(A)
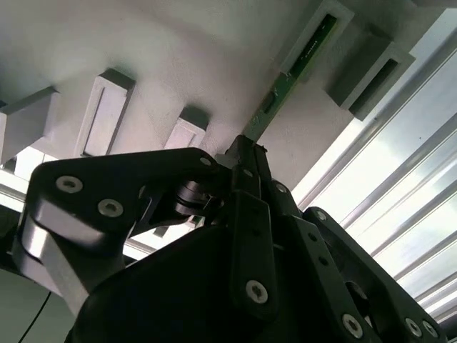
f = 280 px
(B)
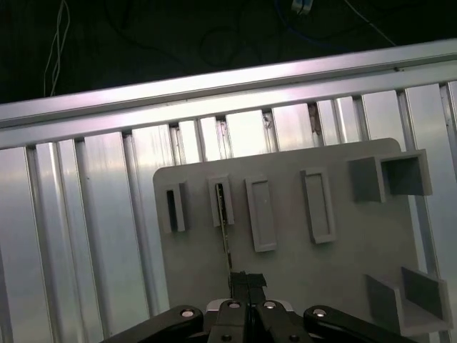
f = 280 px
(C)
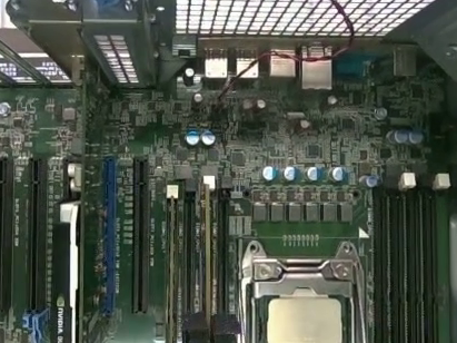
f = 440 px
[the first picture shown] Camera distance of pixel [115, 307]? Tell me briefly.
2.2 inches from the camera.
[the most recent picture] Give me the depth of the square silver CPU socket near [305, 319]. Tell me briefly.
The square silver CPU socket near [305, 319] sits about 10.4 inches away.
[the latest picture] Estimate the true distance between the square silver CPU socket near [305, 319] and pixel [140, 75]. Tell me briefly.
approx 6.6 inches
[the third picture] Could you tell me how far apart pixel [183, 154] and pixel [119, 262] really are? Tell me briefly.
~3.0 inches
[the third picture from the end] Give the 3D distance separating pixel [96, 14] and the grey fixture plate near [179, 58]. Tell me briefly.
approx 1.8 inches
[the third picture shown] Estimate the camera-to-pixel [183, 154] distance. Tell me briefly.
Somewhere near 10.4 inches.
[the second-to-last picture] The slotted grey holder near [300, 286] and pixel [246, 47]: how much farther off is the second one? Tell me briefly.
33.6 inches.
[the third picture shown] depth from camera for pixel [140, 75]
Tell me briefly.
That's 9.2 inches.
